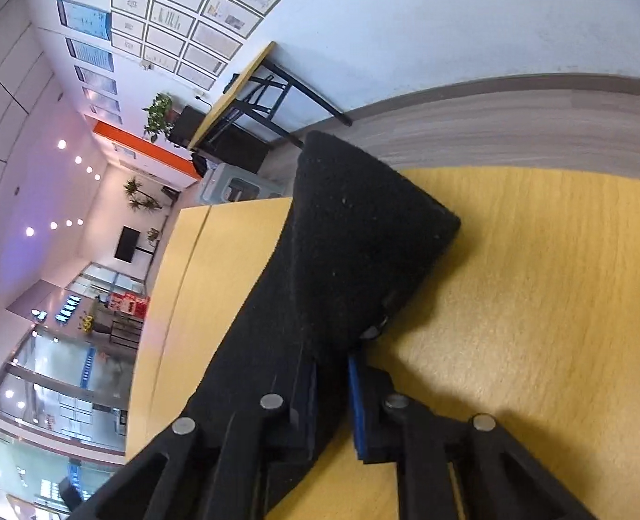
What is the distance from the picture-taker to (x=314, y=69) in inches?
52.82

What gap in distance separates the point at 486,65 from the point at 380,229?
1.264 m

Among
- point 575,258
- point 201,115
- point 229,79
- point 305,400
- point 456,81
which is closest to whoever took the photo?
point 575,258

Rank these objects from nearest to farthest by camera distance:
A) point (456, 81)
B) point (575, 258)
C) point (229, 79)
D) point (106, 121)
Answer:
1. point (575, 258)
2. point (456, 81)
3. point (229, 79)
4. point (106, 121)

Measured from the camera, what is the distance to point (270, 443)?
0.205ft

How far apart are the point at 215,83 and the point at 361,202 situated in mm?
2325

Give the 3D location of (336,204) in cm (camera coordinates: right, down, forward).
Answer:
(0.5, -1.9, 9.5)

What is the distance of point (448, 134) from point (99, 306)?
5.581 meters

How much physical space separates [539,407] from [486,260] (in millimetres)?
47

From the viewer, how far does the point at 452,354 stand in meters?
0.075

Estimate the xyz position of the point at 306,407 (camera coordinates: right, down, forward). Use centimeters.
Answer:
(-0.4, 4.3, 7.5)

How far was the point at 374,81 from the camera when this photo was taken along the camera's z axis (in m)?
1.275

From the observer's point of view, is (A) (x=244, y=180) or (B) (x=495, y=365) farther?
(A) (x=244, y=180)

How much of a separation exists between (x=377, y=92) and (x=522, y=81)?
0.799 meters

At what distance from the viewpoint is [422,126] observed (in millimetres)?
1191

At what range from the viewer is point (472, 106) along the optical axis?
0.988 meters

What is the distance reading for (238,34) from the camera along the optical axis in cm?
120.7

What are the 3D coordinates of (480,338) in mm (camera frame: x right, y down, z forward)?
(46, 22, 70)

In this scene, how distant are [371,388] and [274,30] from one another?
1618 mm

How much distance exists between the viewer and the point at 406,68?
108.1 centimetres

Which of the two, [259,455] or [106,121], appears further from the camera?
[106,121]

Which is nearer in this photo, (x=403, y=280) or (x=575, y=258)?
(x=575, y=258)

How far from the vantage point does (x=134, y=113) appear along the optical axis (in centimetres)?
270.2
